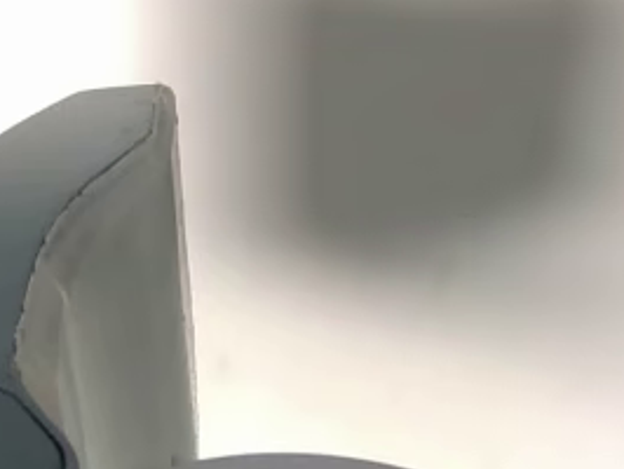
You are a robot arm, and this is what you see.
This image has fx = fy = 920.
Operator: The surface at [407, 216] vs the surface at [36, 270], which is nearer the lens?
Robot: The surface at [36, 270].
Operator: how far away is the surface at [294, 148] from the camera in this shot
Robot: 248 mm.
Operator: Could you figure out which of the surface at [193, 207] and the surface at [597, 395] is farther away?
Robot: The surface at [597, 395].
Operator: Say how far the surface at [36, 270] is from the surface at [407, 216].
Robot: 186 mm.
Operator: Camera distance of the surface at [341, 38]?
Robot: 230 mm.
